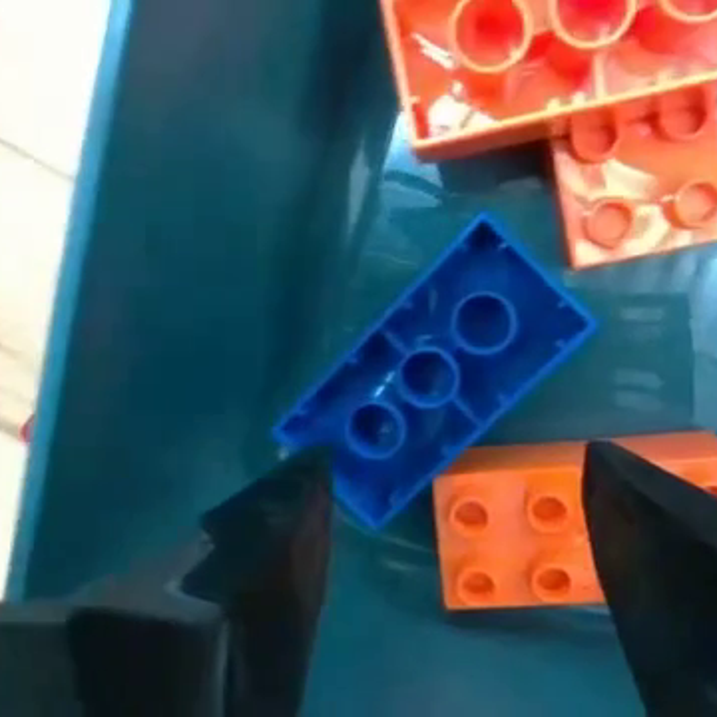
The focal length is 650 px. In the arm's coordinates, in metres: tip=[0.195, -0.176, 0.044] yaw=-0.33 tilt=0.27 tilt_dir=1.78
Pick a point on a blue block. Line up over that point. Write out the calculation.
Blue block: pixel (484, 325)
Going straight down, the gripper lands at: (458, 439)
Error right in the picture ≈ 0.005 m
Error up in the picture ≈ 0.024 m
Picture right, in the arm's axes = (cos(yaw), sin(yaw)) = (cos(-0.33), sin(-0.33)) = (0.946, -0.324)
Picture up, in the arm's axes = (-sin(yaw), cos(yaw)) = (0.324, 0.946)
Move = error right × picture right + error up × picture up = 0.005 × (0.946, -0.324) + 0.024 × (0.324, 0.946) = (0.013, 0.021) m
Goal = tip + move = (0.195, -0.176) + (0.013, 0.021) = (0.208, -0.155) m
Length of the move = √(0.013² + 0.021²) = 0.025 m
Lined up to begin with (within 0.02 m)? 0.025 ≥ 0.02, so no
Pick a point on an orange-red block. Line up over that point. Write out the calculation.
Orange-red block: pixel (644, 172)
Going straight down, the gripper lands at: (458, 439)
Error right in the picture ≈ 0.034 m
Error up in the picture ≈ 0.053 m
Picture right, in the arm's axes = (cos(yaw), sin(yaw)) = (cos(-0.33), sin(-0.33)) = (0.946, -0.324)
Picture up, in the arm's axes = (-sin(yaw), cos(yaw)) = (0.324, 0.946)
Move = error right × picture right + error up × picture up = 0.034 × (0.946, -0.324) + 0.053 × (0.324, 0.946) = (0.049, 0.039) m
Goal = tip + move = (0.195, -0.176) + (0.049, 0.039) = (0.244, -0.137) m
Length of the move = √(0.049² + 0.039²) = 0.063 m
Lined up to begin with (within 0.02 m)? 0.063 ≥ 0.02, so no
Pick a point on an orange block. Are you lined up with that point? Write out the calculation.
Orange block: pixel (510, 66)
Going straight down, the gripper lands at: (458, 439)
Error right in the picture ≈ 0.008 m
Error up in the picture ≈ 0.066 m
Picture right, in the arm's axes = (cos(yaw), sin(yaw)) = (cos(-0.33), sin(-0.33)) = (0.946, -0.324)
Picture up, in the arm's axes = (-sin(yaw), cos(yaw)) = (0.324, 0.946)
Move = error right × picture right + error up × picture up = 0.008 × (0.946, -0.324) + 0.066 × (0.324, 0.946) = (0.029, 0.060) m
Goal = tip + move = (0.195, -0.176) + (0.029, 0.060) = (0.224, -0.116) m
Length of the move = √(0.029² + 0.060²) = 0.067 m
Lined up (within 0.02 m)? 0.067 ≥ 0.02, so no
